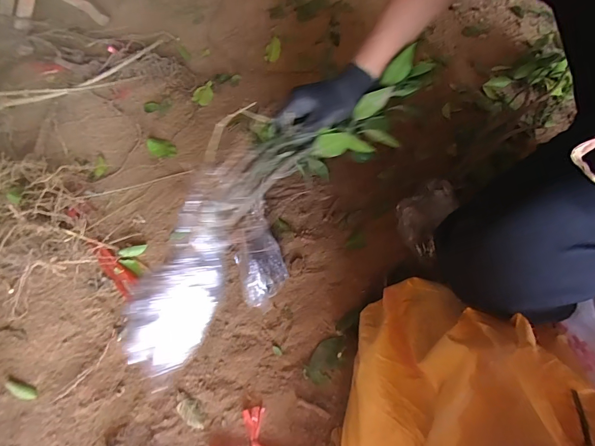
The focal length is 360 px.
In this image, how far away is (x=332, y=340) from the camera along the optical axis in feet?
1.920

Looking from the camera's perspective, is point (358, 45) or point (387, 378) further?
point (358, 45)

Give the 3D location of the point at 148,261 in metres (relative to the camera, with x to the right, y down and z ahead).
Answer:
(-0.288, 0.075, 0.669)

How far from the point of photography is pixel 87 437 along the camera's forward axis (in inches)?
20.17

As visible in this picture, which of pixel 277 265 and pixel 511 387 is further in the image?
pixel 277 265

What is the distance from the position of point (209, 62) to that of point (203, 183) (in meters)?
0.762

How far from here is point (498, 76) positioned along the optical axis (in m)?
0.928

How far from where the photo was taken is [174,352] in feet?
1.339

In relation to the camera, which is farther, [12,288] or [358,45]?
[358,45]

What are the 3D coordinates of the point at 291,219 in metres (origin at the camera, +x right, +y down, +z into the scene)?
(-0.012, -0.006, 0.703)

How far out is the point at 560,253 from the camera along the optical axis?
38.3cm

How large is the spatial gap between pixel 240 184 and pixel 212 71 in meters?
0.708

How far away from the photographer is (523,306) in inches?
15.79

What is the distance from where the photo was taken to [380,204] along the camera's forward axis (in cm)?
71.4

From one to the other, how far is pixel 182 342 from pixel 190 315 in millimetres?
35

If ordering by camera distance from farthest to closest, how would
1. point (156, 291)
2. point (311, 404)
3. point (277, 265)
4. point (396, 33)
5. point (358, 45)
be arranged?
point (358, 45) > point (277, 265) > point (311, 404) > point (396, 33) > point (156, 291)

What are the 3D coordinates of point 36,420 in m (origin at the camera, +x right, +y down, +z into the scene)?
(-0.398, 0.302, 0.517)

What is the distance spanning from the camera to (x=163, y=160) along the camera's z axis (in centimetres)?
79.6

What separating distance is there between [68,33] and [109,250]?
72.4cm

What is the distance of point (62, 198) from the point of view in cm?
67.5

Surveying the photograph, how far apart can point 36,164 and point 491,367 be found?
32.60 inches

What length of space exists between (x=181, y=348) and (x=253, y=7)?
109.2cm

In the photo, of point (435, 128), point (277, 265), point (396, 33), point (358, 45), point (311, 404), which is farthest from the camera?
point (358, 45)
